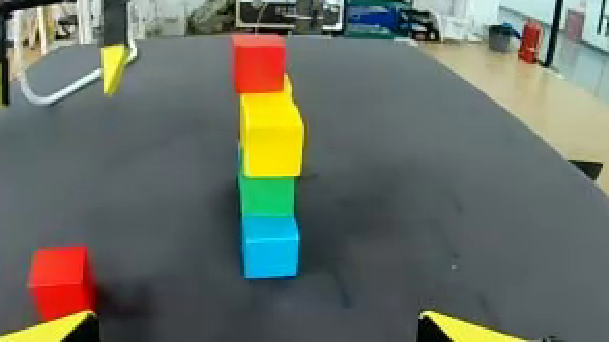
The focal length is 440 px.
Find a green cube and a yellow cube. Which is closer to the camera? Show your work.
Green cube: pixel (264, 195), depth ≈ 24.4 cm
Yellow cube: pixel (272, 133), depth ≈ 22.1 cm
Compare the depths: 22.1 < 24.4
Answer: yellow cube
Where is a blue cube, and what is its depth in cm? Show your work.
Position in the image: (268, 237)
Endpoints: (271, 216), (271, 276)
Span in pixels = 276 - 216 = 60 px
True span ≈ 3.5 cm
Distance = focal length * true span / span in pixels = 440 * 3.5 / 60 = 25.7 cm
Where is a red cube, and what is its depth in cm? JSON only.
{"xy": [61, 282], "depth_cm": 19.3}
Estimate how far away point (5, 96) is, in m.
0.302
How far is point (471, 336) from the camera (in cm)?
8.4
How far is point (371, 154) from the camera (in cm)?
39.0
